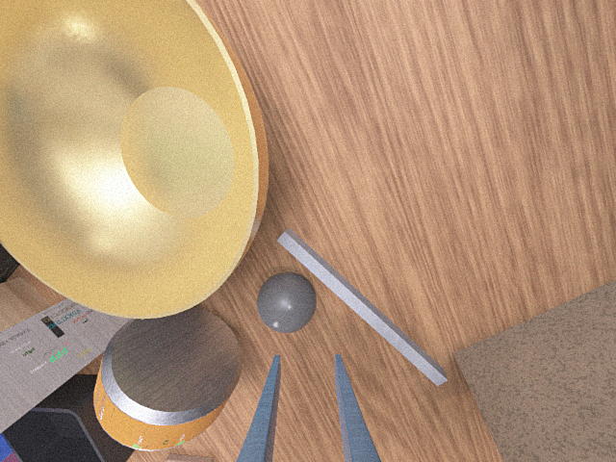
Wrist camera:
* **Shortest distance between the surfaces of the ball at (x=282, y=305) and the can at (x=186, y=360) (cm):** 4 centimetres
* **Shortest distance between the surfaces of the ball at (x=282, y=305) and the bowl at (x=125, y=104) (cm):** 3 centimetres
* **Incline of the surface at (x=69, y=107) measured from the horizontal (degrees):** 44 deg
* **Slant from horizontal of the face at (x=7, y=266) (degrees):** 90 deg
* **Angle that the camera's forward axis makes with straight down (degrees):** 21 deg
